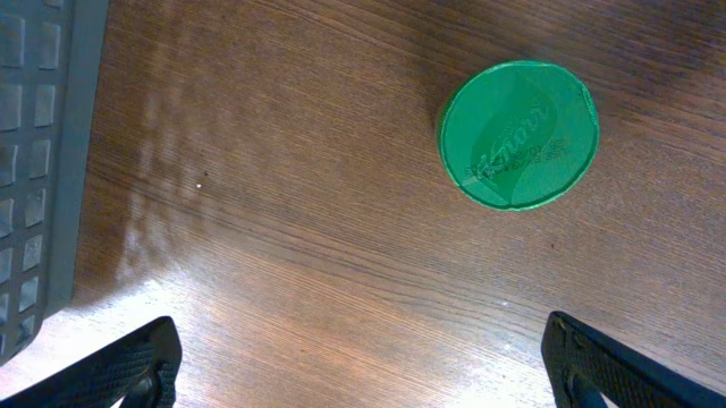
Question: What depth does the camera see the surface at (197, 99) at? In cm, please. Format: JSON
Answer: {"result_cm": 26.7}

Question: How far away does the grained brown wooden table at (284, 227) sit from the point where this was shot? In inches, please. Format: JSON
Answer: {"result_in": 11.1}

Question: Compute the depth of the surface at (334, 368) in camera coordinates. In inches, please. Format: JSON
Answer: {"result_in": 12.1}

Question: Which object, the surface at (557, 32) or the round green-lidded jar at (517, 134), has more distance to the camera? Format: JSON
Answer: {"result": "surface at (557, 32)"}

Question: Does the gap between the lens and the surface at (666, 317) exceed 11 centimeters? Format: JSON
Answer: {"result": true}

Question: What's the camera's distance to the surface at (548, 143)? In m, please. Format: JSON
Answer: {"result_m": 0.157}

